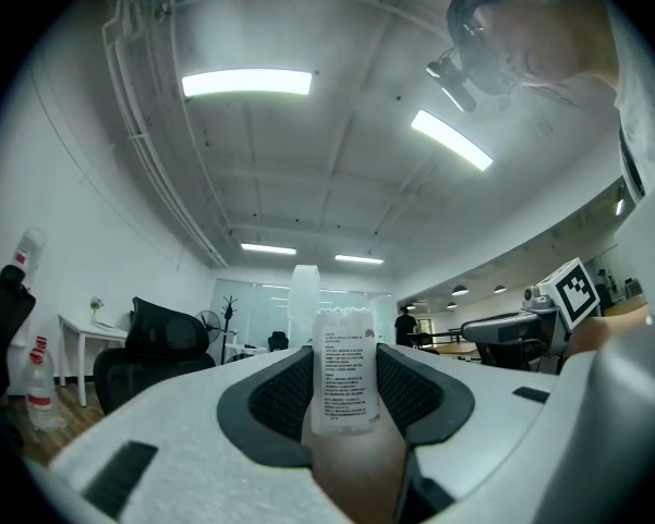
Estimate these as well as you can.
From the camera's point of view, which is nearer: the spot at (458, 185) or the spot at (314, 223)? the spot at (458, 185)
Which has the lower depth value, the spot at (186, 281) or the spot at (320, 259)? the spot at (186, 281)
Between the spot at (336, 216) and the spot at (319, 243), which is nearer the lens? the spot at (336, 216)
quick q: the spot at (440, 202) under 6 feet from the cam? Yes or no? no
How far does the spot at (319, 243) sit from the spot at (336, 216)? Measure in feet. 3.6 feet
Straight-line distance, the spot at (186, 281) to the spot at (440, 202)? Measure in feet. 19.4 feet
